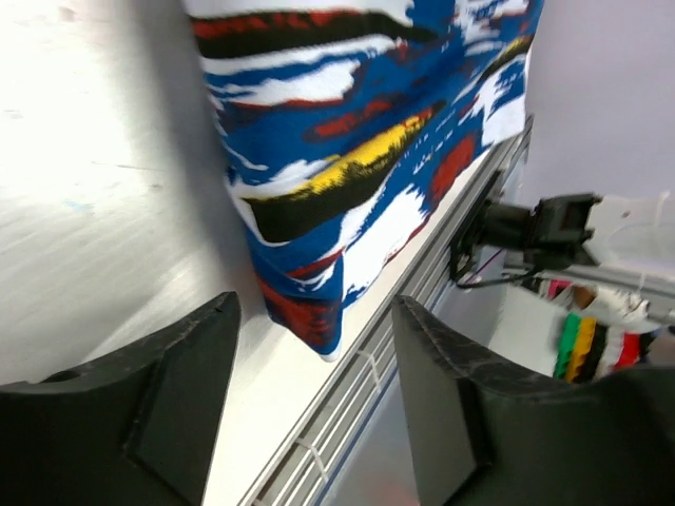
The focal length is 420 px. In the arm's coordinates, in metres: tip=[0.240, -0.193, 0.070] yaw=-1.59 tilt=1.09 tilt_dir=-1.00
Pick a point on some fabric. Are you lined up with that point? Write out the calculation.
Fabric: pixel (354, 105)
Spot straight below the gripper: (209, 269)
Offset right in the picture ≈ 0.042 m
Offset up in the picture ≈ 0.066 m
Picture right, in the arm's axes = (cos(yaw), sin(yaw)) = (cos(-1.59), sin(-1.59)) = (-0.019, -1.000)
Picture up, in the arm's axes = (-sin(yaw), cos(yaw)) = (1.000, -0.019)
Move = offset right × picture right + offset up × picture up = 0.042 × (-0.019, -1.000) + 0.066 × (1.000, -0.019) = (0.065, -0.043) m
Goal = tip + move = (0.240, -0.193) + (0.065, -0.043) = (0.305, -0.236) m
Distance to move = √(0.065² + (-0.043)²) = 0.078 m
Lined up (within 0.02 m)? 0.078 ≥ 0.02, so no
